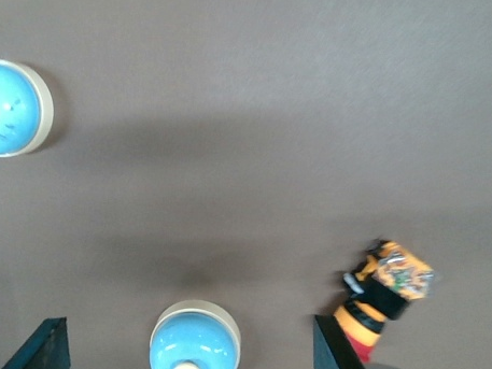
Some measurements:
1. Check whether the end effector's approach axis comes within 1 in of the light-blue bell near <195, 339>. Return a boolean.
False
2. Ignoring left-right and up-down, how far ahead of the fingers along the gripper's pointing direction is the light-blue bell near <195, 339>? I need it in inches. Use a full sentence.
Ignoring sideways offset, the light-blue bell near <195, 339> is ahead of the fingertips along the approach axis by 3.8 in.
